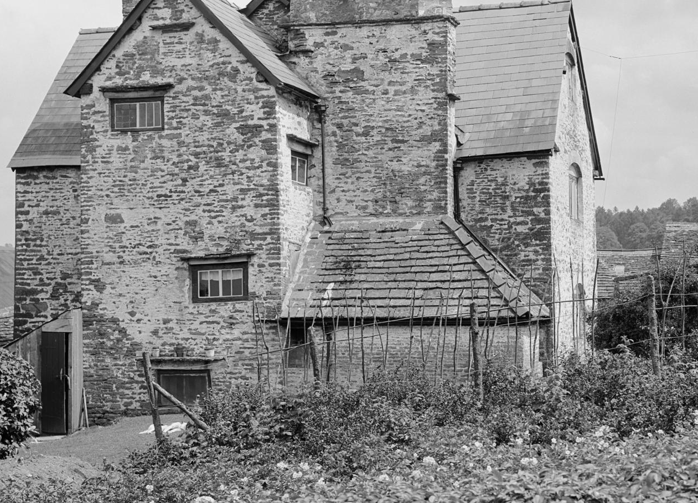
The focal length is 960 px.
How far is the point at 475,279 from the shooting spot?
17330mm

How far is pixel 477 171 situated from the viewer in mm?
19942

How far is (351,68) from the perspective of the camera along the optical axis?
772 inches

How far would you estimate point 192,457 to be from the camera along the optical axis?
12.1 metres

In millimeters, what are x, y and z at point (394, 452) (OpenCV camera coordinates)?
(505, 2211, 10686)

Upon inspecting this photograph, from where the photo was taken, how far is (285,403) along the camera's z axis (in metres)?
13.1

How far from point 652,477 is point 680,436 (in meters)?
2.86

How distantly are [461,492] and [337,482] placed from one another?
230 centimetres

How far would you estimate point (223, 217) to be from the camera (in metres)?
18.3

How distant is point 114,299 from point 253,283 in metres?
2.85

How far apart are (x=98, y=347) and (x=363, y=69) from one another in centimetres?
767

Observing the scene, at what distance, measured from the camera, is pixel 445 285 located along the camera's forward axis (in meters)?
17.5

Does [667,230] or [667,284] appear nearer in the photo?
[667,284]

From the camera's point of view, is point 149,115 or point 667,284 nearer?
point 149,115

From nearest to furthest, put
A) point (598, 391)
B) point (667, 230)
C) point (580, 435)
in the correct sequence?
point (580, 435)
point (598, 391)
point (667, 230)

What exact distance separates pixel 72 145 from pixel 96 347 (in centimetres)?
560

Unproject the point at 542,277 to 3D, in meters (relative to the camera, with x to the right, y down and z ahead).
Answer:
(3.91, 0.52, 19.58)

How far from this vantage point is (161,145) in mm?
18592

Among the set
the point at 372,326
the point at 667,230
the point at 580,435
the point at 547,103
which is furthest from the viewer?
the point at 667,230

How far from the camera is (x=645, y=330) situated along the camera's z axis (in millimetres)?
23383

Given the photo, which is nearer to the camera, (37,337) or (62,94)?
(37,337)

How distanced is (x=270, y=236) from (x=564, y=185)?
23.2 feet

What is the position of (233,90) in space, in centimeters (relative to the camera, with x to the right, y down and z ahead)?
(-220, -307, 1828)
